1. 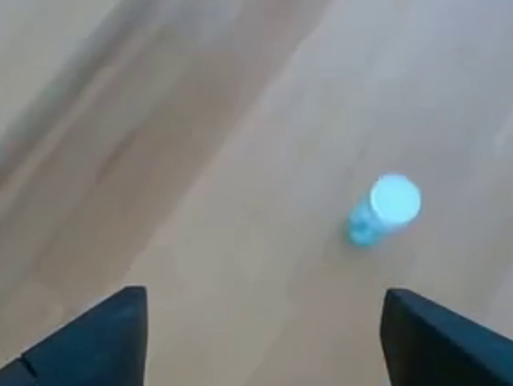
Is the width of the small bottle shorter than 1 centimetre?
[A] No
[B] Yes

A

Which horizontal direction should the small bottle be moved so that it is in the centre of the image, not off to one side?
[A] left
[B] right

A

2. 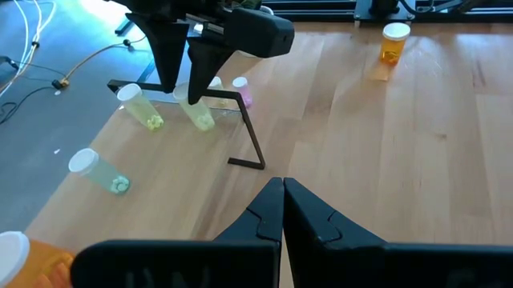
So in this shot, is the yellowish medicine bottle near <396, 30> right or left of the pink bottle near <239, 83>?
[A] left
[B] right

B

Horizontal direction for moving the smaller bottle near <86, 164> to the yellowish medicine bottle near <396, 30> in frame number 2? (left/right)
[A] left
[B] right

B

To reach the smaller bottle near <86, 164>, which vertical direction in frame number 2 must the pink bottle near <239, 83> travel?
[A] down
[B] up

A

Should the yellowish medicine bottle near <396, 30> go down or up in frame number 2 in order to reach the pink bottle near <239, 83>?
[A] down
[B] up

A

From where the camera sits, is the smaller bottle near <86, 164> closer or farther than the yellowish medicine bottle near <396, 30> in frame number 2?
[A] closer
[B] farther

A

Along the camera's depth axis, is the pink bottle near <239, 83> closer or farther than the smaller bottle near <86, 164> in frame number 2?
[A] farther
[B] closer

A

